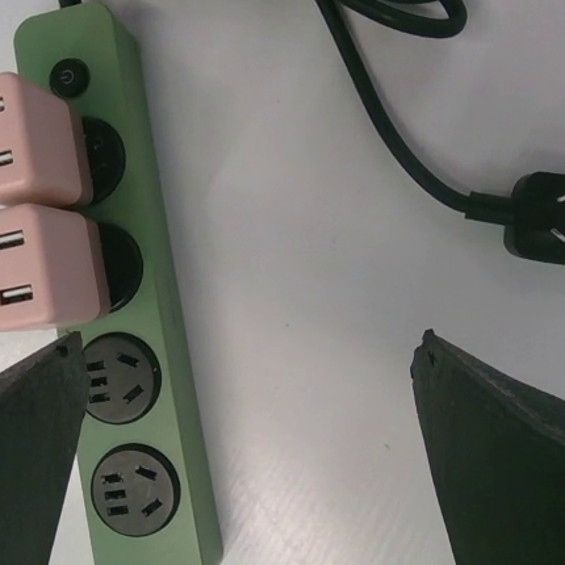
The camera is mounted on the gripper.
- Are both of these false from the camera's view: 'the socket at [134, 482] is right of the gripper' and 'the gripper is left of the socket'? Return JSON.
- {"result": "yes"}
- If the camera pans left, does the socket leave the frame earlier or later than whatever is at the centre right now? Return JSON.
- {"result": "later"}
